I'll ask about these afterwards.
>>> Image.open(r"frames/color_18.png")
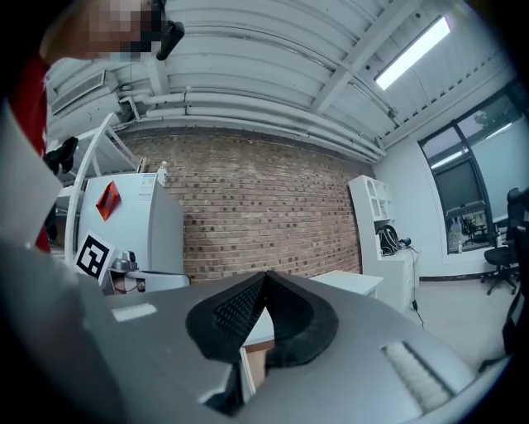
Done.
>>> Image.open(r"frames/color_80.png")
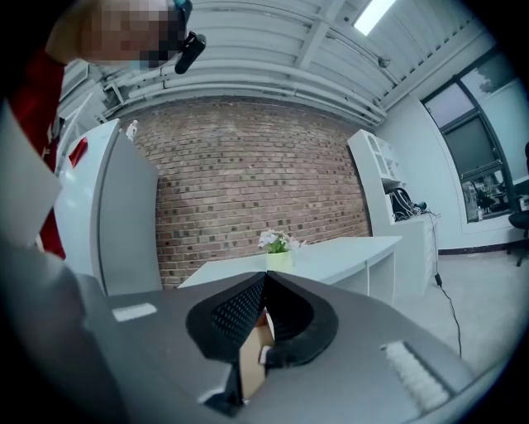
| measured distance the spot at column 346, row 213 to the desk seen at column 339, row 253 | 2.5ft |
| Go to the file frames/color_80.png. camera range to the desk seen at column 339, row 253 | 2.0ft |
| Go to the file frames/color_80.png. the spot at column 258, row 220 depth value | 3.2ft |
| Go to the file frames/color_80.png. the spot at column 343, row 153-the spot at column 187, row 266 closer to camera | the spot at column 187, row 266 |
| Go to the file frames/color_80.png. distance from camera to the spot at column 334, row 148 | 4.3ft |
